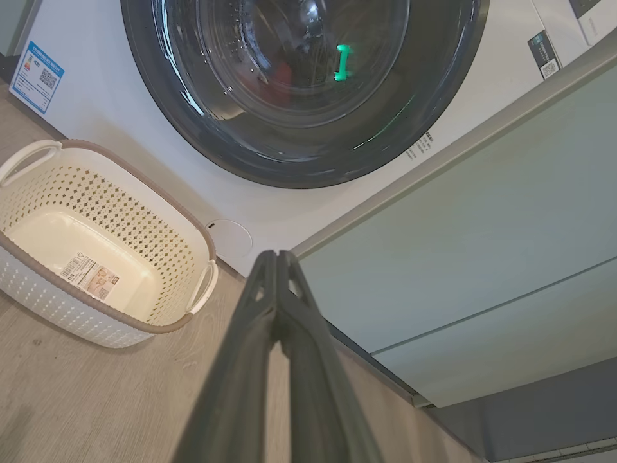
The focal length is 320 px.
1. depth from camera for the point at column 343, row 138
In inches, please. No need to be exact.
20 inches
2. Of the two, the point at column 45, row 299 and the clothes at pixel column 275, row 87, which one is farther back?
the clothes at pixel column 275, row 87
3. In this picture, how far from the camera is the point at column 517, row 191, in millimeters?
582 millimeters
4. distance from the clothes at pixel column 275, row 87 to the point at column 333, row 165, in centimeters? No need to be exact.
16 centimeters
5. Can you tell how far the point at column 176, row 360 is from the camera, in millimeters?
553 millimeters
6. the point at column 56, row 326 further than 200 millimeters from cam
yes
